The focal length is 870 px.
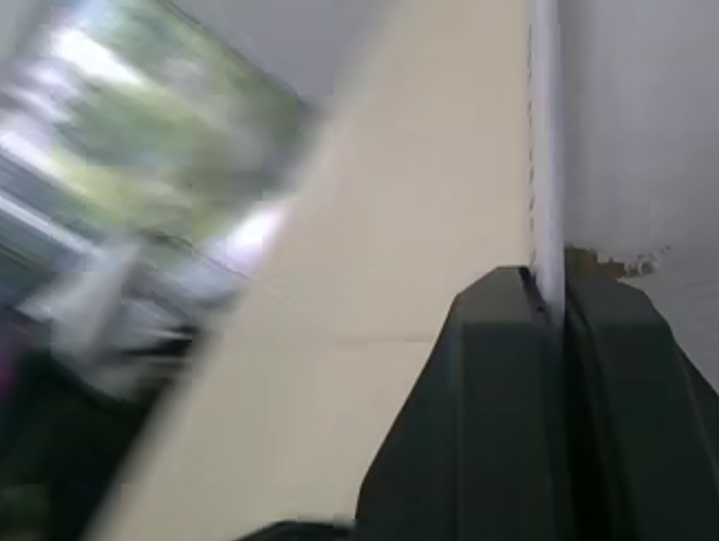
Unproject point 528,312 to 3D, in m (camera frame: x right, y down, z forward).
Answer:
(0.016, 0.004, 0.079)

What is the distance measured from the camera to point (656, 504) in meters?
0.06

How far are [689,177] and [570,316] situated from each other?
3.7 cm

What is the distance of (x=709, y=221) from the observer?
0.10m

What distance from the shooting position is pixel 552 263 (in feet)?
0.26

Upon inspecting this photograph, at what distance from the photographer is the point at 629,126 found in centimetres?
10.3

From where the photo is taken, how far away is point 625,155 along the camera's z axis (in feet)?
0.34

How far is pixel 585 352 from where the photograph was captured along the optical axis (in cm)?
7.1

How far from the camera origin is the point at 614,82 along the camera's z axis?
105mm

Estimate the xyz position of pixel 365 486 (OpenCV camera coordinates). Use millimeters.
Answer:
(1, 17, 69)

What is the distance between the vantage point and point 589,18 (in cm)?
10.6

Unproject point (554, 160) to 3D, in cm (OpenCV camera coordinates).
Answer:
(2.0, -1.1, 8.7)

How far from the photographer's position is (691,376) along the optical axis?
0.214 ft
